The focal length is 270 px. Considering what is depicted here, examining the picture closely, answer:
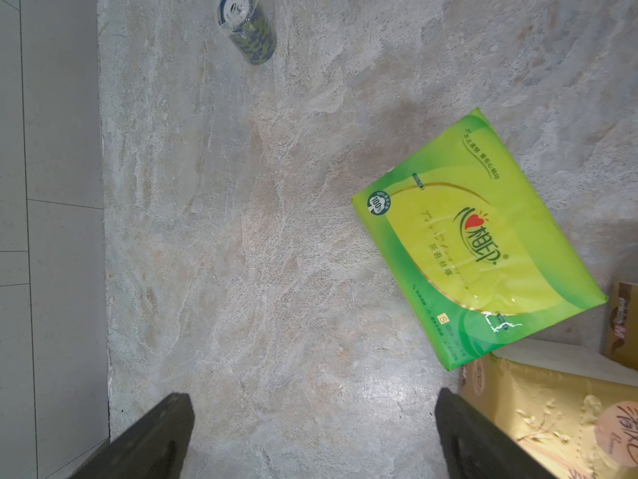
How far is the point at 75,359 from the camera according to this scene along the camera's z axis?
0.346 metres

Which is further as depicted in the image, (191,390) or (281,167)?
(191,390)

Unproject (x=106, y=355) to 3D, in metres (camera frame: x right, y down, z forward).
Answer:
(-0.304, 0.155, 0.373)

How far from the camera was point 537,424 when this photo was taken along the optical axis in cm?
14.9

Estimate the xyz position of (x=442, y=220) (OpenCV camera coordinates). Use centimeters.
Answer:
(7.8, -1.1, 17.0)

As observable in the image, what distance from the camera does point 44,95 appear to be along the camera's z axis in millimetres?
330

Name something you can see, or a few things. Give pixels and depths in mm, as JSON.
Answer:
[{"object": "small patterned can", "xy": [247, 28], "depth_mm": 238}]

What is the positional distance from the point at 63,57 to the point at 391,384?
20.87 inches

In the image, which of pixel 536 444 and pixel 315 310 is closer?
pixel 536 444

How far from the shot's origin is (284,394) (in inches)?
10.60

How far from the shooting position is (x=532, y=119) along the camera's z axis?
21.4cm

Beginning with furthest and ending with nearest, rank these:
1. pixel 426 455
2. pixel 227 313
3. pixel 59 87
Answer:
pixel 59 87, pixel 227 313, pixel 426 455

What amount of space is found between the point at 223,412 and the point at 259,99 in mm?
318

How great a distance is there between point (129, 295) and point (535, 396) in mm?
403

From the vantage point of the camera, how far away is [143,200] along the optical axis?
1.061 feet

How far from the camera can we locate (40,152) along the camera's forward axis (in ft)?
1.069

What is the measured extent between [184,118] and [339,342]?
0.285 metres

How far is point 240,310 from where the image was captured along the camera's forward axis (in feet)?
0.933
